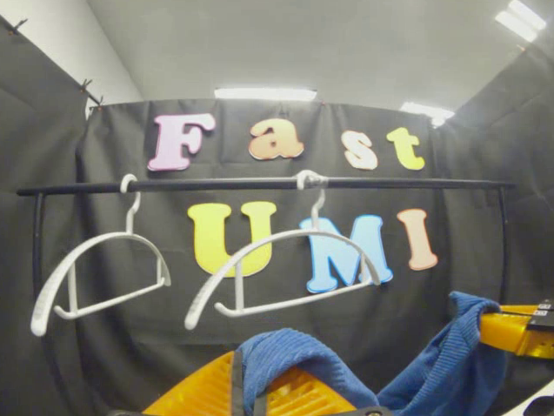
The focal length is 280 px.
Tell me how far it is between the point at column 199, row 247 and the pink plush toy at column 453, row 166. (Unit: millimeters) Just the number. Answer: not in the image
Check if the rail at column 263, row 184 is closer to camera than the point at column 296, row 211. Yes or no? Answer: yes
